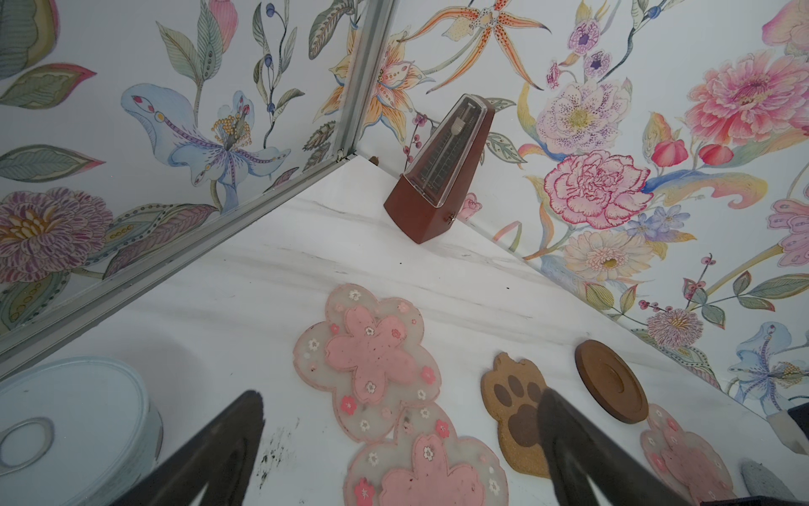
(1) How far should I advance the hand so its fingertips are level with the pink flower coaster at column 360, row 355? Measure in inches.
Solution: I'd say 6.1 inches.
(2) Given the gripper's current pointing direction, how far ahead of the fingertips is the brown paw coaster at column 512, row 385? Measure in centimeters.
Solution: About 17.3 centimeters along the axis.
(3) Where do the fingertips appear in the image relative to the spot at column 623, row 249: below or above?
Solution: In the image, the fingertips are below the spot at column 623, row 249.
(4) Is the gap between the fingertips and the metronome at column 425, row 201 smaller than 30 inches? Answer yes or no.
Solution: yes
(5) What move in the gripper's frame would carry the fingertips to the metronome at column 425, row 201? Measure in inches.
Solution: The fingertips will meet the metronome at column 425, row 201 after a gripper-frame move of 1.7 inches to the right, 1.8 inches down and 13.7 inches forward.
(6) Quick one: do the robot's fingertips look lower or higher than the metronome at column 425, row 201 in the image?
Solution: The robot's fingertips are lower in the image.
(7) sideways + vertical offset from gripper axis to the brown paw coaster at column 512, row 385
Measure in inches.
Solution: The alignment correction needed for the brown paw coaster at column 512, row 385 in the gripper's frame is 5.4 inches to the right and 8.1 inches down.
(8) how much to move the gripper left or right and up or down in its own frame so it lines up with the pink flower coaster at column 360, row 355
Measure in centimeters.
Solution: Move 3.9 centimeters to the left and 14.0 centimeters down.
